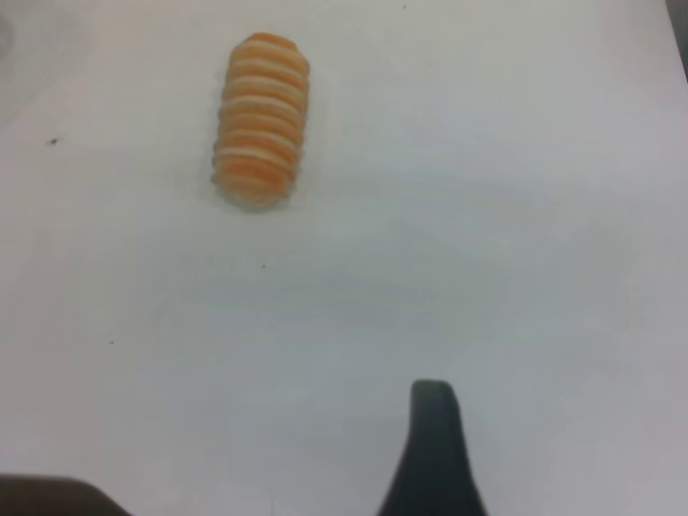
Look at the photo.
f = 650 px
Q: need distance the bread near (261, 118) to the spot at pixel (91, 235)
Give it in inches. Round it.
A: 6 inches
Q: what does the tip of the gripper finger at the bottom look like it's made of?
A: dark plastic or rubber
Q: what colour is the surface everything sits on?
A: It's a pale greyish white.
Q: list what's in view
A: A ridged bread-like item on a pale surface, with dark gripper parts at the bottom edge.
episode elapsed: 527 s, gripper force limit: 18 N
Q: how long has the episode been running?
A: 527 s
